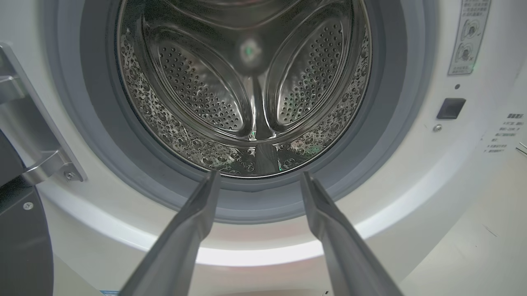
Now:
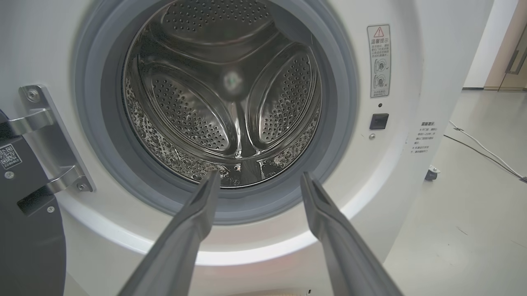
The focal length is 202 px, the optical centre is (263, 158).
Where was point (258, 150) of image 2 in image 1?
[275, 133]
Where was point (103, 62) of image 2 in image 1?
[82, 13]
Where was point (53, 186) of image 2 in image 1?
[31, 176]
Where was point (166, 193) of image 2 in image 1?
[169, 185]
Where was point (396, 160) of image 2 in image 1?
[464, 161]
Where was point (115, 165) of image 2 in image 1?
[106, 150]
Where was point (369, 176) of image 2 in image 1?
[423, 178]
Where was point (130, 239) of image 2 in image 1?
[130, 233]
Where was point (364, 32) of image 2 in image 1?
out of view
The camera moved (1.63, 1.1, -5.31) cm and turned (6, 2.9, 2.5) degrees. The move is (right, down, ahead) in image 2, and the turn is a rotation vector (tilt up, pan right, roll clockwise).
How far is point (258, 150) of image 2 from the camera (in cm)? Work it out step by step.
In image 1: (275, 133)
Lens distortion: small
Without the rotation = (275, 133) rotated by (-6, -2.9, -2.5) degrees = (264, 154)
Disparity in x = 264 - 258 = 6 px, too small to triangulate
Estimated depth ≈ 62.1 cm
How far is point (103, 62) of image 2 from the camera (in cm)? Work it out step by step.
In image 1: (82, 13)
Lens distortion: too large to triangulate
Estimated depth ≈ 18.9 cm
